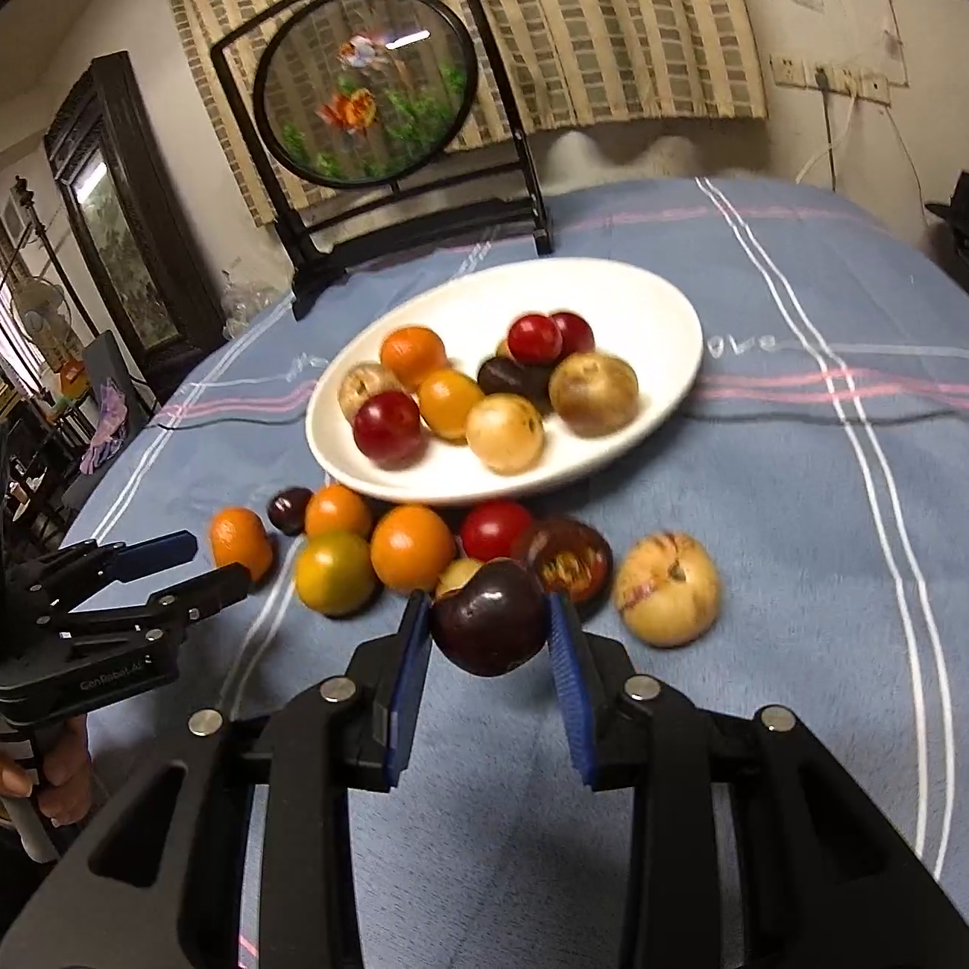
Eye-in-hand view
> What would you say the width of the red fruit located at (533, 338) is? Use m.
0.030 meters.
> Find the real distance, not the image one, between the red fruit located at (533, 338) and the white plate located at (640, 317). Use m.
0.100 meters.
